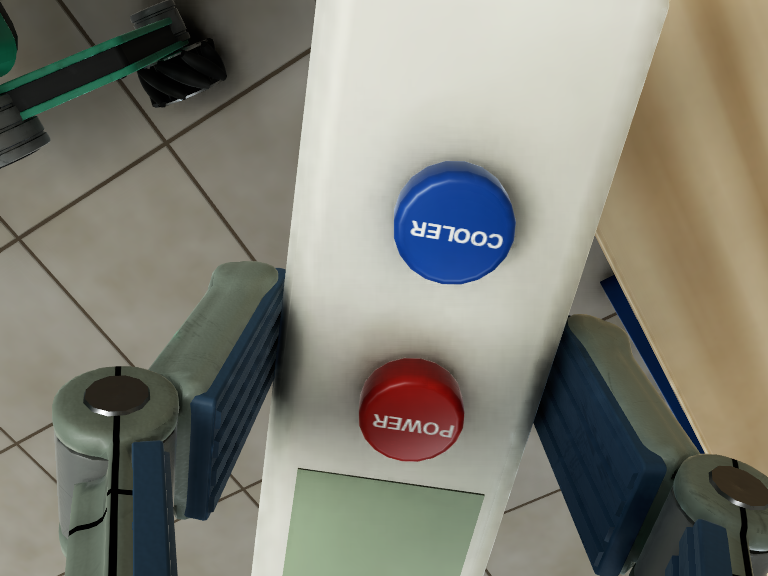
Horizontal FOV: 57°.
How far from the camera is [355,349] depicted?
121 mm

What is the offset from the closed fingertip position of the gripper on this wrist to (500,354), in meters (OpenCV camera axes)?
(0.015, -0.003, -0.005)

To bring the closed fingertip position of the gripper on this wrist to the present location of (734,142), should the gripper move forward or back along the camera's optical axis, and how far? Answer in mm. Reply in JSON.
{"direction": "forward", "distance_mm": 131}

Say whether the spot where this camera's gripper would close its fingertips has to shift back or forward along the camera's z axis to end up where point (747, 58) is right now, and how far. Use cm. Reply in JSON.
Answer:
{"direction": "forward", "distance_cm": 11.8}

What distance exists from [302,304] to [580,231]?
47 millimetres

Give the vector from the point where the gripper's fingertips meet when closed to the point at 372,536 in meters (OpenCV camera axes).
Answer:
(-0.008, 0.035, 0.014)

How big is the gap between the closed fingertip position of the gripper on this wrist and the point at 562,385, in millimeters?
26

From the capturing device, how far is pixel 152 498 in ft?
0.247

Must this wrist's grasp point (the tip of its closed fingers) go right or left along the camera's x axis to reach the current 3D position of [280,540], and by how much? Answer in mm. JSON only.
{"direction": "left", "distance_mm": 26}

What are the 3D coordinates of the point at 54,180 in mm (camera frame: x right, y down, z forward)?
(-499, -163, 1064)

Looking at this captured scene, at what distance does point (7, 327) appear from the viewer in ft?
3.886

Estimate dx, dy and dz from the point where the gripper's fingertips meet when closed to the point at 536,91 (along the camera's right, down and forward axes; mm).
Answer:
(16, -43, -26)

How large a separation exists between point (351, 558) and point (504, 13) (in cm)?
10.6

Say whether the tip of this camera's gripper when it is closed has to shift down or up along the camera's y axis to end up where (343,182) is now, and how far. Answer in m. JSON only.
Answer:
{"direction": "up", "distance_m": 0.031}

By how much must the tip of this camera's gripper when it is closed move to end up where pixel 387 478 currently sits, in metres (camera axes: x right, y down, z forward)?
(-0.005, 0.021, 0.008)

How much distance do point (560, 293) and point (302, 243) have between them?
0.043m

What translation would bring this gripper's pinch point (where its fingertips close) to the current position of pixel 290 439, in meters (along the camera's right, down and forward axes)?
(-0.023, 0.013, 0.004)

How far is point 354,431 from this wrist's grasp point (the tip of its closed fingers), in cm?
1.6

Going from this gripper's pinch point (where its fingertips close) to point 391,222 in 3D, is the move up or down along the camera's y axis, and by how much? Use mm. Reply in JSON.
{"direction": "up", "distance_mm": 25}

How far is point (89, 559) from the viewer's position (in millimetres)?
74
